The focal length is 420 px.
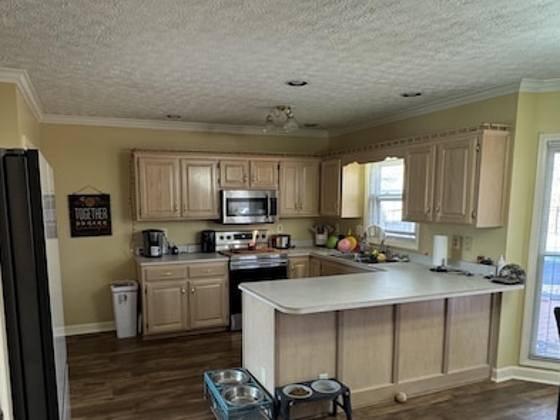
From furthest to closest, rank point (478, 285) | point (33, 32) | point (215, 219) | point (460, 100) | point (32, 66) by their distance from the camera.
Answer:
1. point (215, 219)
2. point (460, 100)
3. point (478, 285)
4. point (32, 66)
5. point (33, 32)

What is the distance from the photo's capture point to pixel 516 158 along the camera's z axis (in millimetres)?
3730

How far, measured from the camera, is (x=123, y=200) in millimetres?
4924

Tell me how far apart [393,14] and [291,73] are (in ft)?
3.49

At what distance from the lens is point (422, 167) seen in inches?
165

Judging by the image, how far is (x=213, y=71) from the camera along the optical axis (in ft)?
10.3

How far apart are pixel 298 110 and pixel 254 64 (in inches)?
64.6

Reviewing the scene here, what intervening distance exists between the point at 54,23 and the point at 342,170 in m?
3.78

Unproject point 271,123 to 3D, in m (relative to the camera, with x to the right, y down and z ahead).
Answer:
(-0.11, -0.89, 4.52)

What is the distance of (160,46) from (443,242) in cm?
307

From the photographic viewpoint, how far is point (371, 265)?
14.5ft

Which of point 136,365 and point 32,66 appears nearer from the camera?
point 32,66

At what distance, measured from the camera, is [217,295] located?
481cm

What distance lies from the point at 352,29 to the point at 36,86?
254 centimetres

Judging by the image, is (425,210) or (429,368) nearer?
(429,368)

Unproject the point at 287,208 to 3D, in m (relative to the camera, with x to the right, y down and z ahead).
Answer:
(0.07, 0.00, 5.64)

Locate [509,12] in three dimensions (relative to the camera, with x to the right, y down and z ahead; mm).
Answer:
(1136, -976, 2330)

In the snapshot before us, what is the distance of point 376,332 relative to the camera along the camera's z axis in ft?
10.7

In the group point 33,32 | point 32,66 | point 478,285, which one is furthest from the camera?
point 478,285

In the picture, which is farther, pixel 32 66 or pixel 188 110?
pixel 188 110

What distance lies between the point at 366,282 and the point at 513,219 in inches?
54.8

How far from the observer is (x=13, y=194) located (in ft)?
4.61

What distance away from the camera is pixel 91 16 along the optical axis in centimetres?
214
